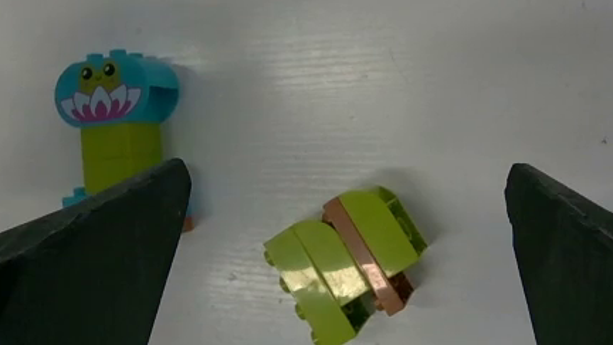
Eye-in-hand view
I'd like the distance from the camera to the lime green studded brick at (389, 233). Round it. Its depth is about 27 cm.
